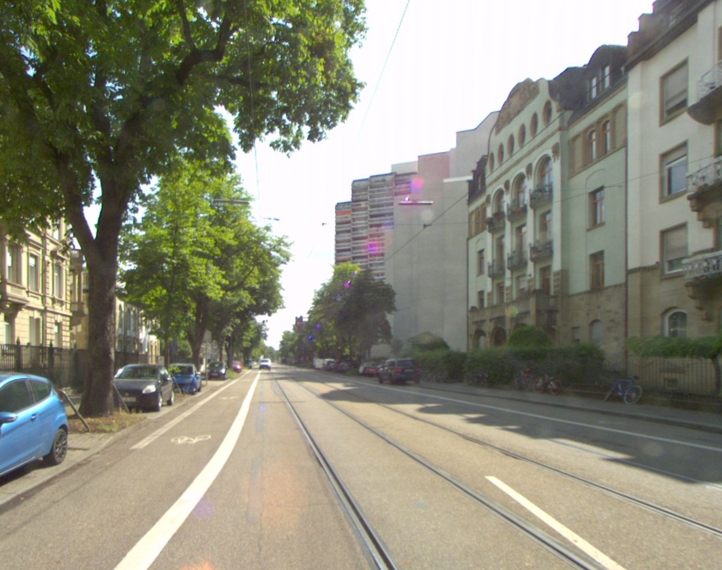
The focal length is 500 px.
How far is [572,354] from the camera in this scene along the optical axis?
25.8 metres

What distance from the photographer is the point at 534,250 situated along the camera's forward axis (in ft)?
112

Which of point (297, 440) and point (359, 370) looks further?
point (359, 370)

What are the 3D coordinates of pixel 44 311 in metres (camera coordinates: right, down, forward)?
(-20.05, 1.56, 29.49)

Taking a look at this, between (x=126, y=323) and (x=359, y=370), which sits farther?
(x=359, y=370)

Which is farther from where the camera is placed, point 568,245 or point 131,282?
point 568,245

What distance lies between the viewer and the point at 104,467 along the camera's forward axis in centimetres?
750

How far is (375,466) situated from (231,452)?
107 inches

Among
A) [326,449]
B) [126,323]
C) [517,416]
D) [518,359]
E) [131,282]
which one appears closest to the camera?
[326,449]

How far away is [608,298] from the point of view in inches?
1130

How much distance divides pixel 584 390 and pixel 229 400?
1455cm

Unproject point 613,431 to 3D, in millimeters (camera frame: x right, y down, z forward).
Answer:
(5816, 3524, 12380)

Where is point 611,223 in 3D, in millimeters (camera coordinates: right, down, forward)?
(12612, -2859, 28995)

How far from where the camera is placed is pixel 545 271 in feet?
114

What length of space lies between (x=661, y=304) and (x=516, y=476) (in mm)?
21307

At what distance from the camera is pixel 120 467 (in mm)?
7490

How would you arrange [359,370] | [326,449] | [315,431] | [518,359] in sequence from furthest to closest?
[359,370] → [518,359] → [315,431] → [326,449]

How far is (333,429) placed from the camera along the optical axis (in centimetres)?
1146

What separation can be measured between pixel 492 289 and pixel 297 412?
94.4 feet

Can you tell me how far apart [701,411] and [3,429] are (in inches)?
652

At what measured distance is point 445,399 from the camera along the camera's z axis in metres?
21.0

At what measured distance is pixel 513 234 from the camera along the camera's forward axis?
38.6 metres

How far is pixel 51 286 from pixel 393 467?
31.1 metres
